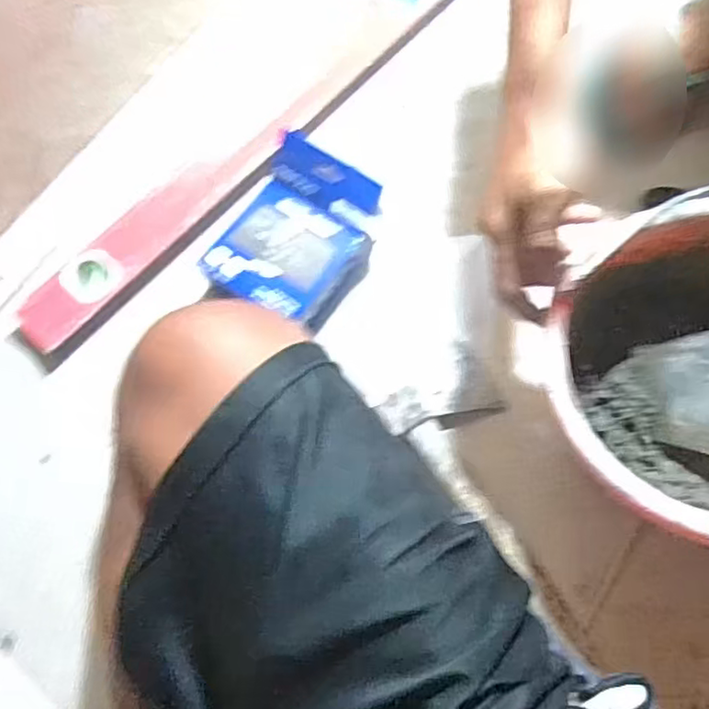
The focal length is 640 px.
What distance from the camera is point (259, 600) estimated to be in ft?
1.23

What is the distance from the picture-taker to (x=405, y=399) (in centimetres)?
55.7

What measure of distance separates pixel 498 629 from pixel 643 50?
1.866 ft

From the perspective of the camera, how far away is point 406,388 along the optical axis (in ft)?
1.84

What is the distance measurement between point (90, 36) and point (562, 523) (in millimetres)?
623

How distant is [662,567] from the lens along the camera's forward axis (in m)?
0.52

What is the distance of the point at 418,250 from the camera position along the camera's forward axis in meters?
0.65

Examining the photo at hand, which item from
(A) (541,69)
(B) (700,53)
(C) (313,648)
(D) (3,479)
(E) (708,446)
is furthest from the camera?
(B) (700,53)

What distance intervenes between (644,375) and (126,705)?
45.3 centimetres

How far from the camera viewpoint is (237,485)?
379 millimetres

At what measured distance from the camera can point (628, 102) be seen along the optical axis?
2.160ft

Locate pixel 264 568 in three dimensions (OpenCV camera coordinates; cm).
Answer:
(-5.3, 12.6, 37.4)

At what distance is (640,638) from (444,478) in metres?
0.20

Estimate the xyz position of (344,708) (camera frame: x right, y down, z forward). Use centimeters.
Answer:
(-0.6, 20.4, 36.1)

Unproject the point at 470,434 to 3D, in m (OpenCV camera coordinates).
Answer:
(0.102, 0.071, 0.562)

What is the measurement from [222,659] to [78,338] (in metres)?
0.33

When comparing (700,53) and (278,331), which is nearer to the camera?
(278,331)

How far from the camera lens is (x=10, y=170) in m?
0.65

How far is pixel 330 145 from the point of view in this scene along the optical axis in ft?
2.33

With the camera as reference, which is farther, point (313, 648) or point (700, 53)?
point (700, 53)

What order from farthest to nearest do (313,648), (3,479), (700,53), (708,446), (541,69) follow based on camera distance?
1. (700,53)
2. (3,479)
3. (708,446)
4. (541,69)
5. (313,648)

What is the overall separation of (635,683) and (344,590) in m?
0.22

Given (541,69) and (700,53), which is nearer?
(541,69)
